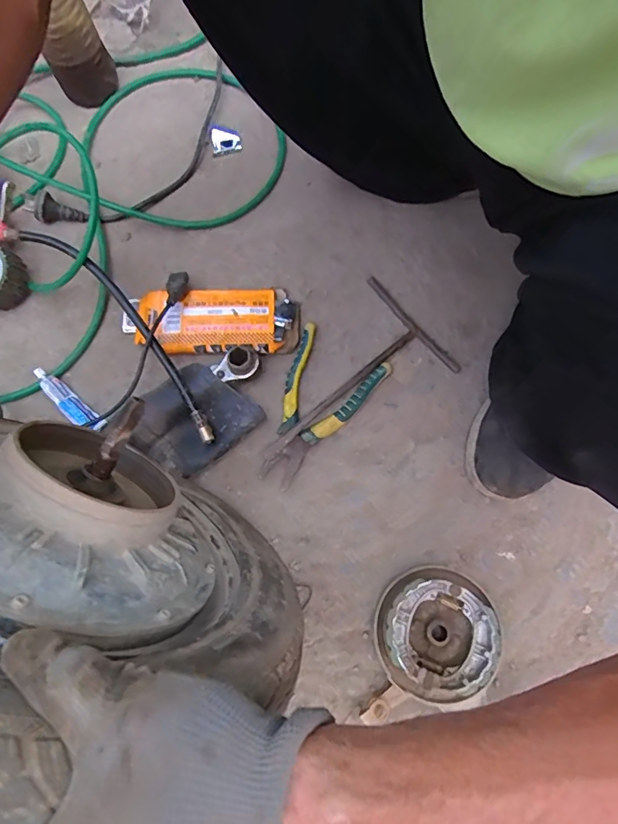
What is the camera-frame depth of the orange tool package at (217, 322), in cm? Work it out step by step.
Opposite edges: (122, 323), (293, 321)
Actual span across the view ≈ 20.2 cm
Apparent span = √((293 - 122)² + (323 - 321)²) = 171 px
Focal length ≈ 480 px
Distance from the camera = focal length × actual span / apparent span = 480 × 20.2 / 171 = 56.7 cm
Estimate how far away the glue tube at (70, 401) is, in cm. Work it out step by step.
Opposite edges: (33, 371), (93, 426)
Actual span across the view ≈ 9.1 cm
Apparent span = √((93 - 33)² + (426 - 371)²) = 81 px
Distance from the camera = focal length × actual span / apparent span = 480 × 9.1 / 81 = 53.9 cm
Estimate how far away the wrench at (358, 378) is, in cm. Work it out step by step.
Opposite edges: (262, 470), (460, 366)
Actual span across the view ≈ 25.6 cm
Apparent span = √((460 - 262)² + (470 - 366)²) = 224 px
Distance from the camera = focal length × actual span / apparent span = 480 × 25.6 / 224 = 54.9 cm
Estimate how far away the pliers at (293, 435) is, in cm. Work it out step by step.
Opposite edges: (402, 336), (281, 484)
Actual span across the view ≈ 21.7 cm
Apparent span = √((402 - 281)² + (484 - 336)²) = 191 px
Distance from the camera = focal length × actual span / apparent span = 480 × 21.7 / 191 = 54.5 cm
